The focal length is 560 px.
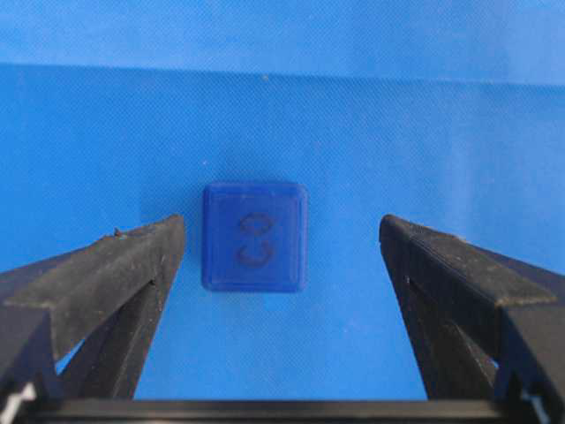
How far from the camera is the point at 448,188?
0.804ft

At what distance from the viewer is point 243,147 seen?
0.782 ft

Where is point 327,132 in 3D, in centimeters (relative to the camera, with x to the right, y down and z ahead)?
(2.4, -3.2, 24.0)

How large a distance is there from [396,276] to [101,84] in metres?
0.150

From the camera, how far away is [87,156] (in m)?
0.235

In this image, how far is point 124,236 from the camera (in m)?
0.140

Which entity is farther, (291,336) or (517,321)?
(291,336)

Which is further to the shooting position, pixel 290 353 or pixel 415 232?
pixel 290 353

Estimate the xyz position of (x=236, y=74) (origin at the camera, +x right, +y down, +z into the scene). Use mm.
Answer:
(-15, -56, 236)

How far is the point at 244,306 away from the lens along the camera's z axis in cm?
24.3

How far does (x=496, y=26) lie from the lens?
241 millimetres

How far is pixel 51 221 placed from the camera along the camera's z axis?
23.6 cm

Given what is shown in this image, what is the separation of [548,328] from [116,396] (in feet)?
0.288

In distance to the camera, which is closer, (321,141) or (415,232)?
(415,232)

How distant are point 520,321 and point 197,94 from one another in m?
0.176

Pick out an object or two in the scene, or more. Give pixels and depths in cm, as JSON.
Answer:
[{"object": "blue block", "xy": [254, 237], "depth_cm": 20.0}]

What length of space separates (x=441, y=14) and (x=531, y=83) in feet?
0.163

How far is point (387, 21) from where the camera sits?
0.237m
